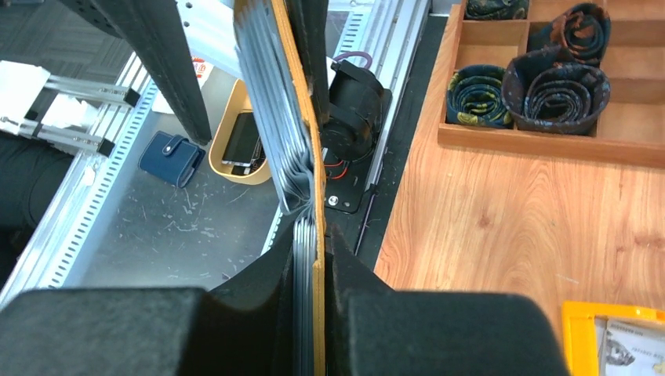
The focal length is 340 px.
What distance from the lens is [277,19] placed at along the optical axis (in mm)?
111

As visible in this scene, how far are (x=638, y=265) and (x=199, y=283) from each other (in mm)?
545

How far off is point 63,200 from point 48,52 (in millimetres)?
2401

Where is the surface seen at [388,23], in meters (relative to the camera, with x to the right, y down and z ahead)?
(0.099, -0.272, 0.562)

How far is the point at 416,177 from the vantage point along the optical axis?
462 millimetres

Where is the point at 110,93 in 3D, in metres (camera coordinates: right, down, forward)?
(-0.433, -0.183, 0.660)

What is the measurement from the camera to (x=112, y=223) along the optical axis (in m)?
0.576

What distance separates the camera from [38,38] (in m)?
2.409

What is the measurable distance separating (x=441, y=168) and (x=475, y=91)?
0.357 ft

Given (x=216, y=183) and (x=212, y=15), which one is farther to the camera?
(x=216, y=183)

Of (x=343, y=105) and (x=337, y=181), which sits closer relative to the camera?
(x=343, y=105)

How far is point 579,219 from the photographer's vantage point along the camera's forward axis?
1.284 ft

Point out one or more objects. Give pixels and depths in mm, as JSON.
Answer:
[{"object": "blue wallet", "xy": [171, 157], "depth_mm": 560}, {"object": "tan dish", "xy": [239, 141], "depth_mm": 539}]

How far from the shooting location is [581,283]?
370 millimetres

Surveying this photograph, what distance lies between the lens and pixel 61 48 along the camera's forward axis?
227.9cm

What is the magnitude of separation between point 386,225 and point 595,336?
0.798 feet

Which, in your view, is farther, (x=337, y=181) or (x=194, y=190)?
(x=194, y=190)

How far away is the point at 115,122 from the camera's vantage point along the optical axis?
661 mm
